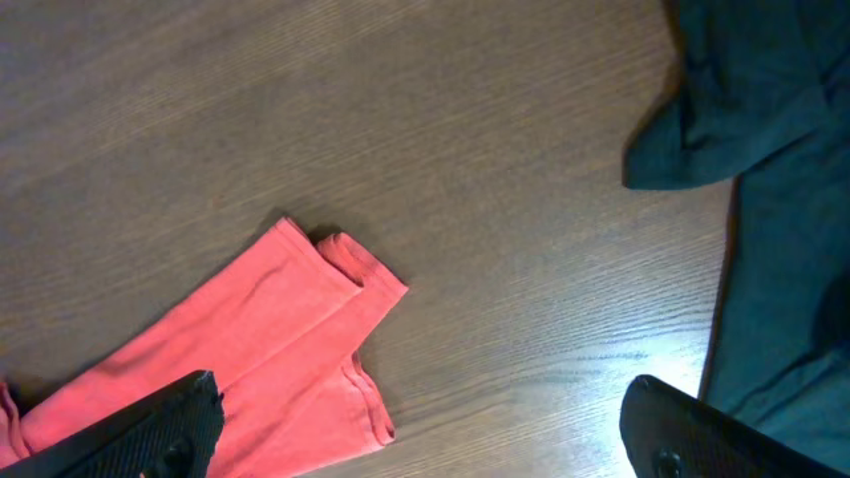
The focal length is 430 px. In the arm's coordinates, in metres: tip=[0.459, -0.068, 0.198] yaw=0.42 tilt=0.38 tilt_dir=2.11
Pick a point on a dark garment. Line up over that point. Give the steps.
Dark garment: pixel (753, 124)
Going straight down, the gripper lands at: (437, 273)
Gap right in the image ~ 0.197 m
Gap up in the image ~ 0.097 m
Image right, in the arm's axes = (cos(yaw), sin(yaw)) = (cos(0.42), sin(0.42)) = (0.913, 0.408)
Image up, in the arm's axes = (-sin(yaw), cos(yaw)) = (-0.408, 0.913)
Move = gap right * image right + gap up * image up = 0.197 * (0.913, 0.408) + 0.097 * (-0.408, 0.913) = (0.140, 0.169) m
Goal = tip + move = (0.459, -0.068) + (0.140, 0.169) = (0.599, 0.101) m
Distance to move = sqrt(0.140**2 + 0.169**2) = 0.219 m
Lined up before moving (within 0.02 m)? 0.219 >= 0.02, so no
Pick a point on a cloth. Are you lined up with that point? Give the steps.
Cloth: pixel (275, 323)
Going straight down, the gripper lands at: (437, 273)
Gap right in the image ~ -0.117 m
Gap up in the image ~ -0.038 m
Image right, in the arm's axes = (cos(yaw), sin(yaw)) = (cos(0.42), sin(0.42)) = (0.913, 0.408)
Image up, in the arm's axes = (-sin(yaw), cos(yaw)) = (-0.408, 0.913)
Move = gap right * image right + gap up * image up = -0.117 * (0.913, 0.408) + (-0.038) * (-0.408, 0.913) = (-0.091, -0.082) m
Goal = tip + move = (0.459, -0.068) + (-0.091, -0.082) = (0.368, -0.150) m
Distance to move = sqrt((-0.091)**2 + (-0.082)**2) = 0.122 m
Lined up (within 0.02 m)? 0.122 >= 0.02, so no
